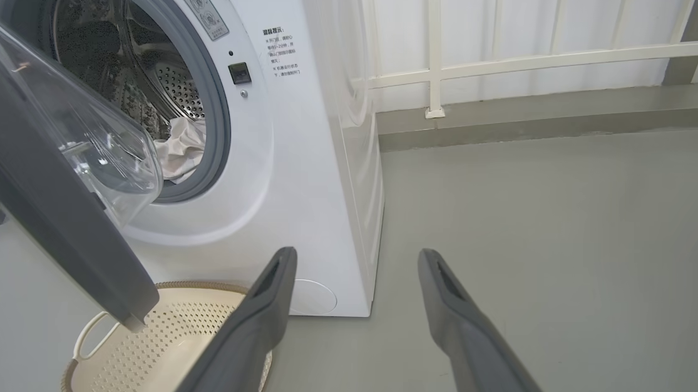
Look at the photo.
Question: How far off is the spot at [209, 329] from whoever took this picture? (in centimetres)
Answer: That's 55.6cm.

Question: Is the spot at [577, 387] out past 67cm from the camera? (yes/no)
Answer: no

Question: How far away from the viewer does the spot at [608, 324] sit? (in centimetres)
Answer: I'd say 43.8cm.

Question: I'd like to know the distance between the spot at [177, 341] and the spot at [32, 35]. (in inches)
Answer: Looks like 20.5in.

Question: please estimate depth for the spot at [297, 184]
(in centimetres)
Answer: Roughly 38.0cm from the viewpoint.

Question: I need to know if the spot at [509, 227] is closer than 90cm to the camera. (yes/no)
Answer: yes

